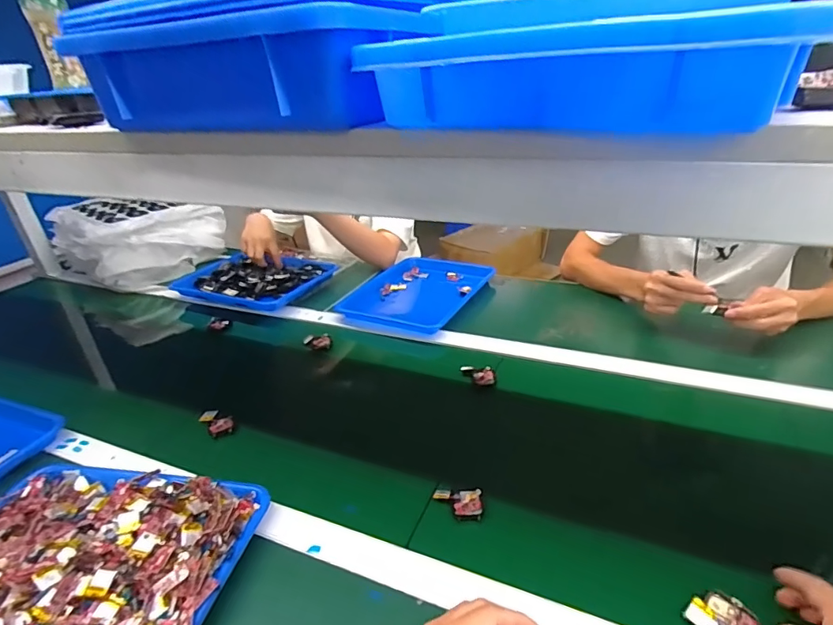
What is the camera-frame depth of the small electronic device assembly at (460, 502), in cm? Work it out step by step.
Opposite edges: (432, 499), (482, 498)
True span parallel to the image plane ≈ 5.8 cm
Span in pixels = √((482 − 432)² + (499 − 498)²) = 50 px
Focal length ≈ 460 px
Depth = focal length × true span ÷ span in pixels = 460 × 5.8 ÷ 50 = 53.4 cm
